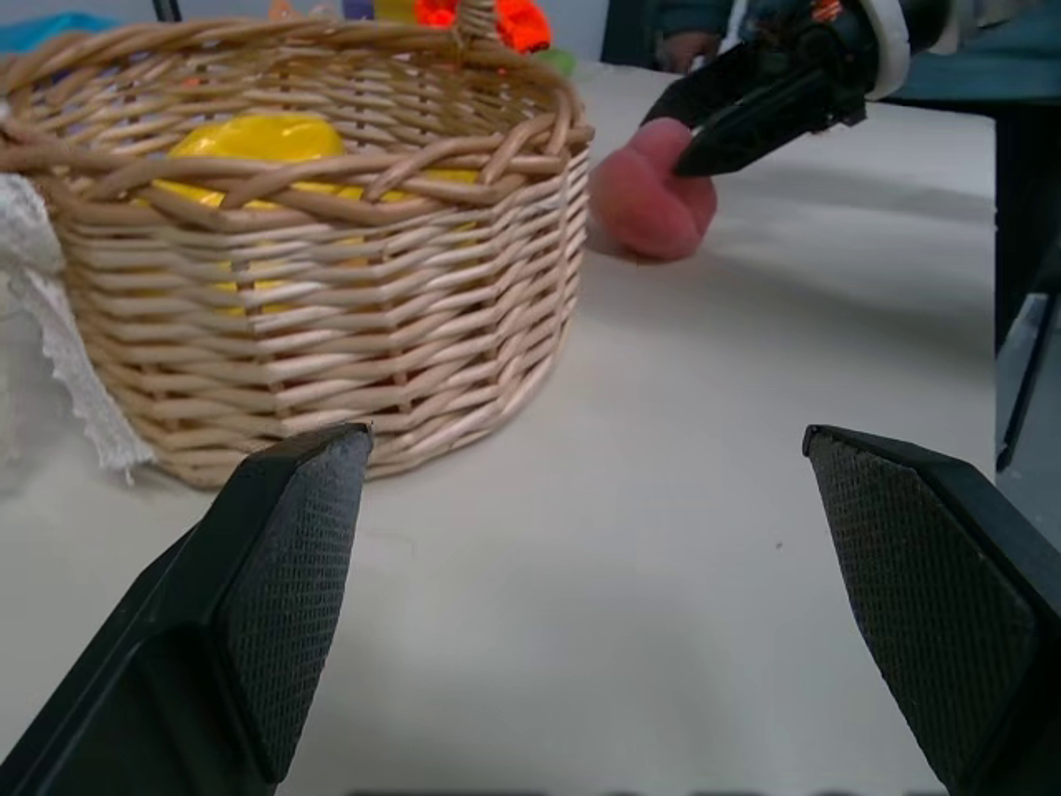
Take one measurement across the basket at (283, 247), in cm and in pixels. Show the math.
True span: about 15.0 cm
Edge pixels: (69, 264), (583, 225)
Span in the image = sqrt((583 - 69)^2 + (264 - 225)^2) = 515 px
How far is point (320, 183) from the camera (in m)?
0.151
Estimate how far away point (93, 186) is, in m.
0.143
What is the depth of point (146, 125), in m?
0.262
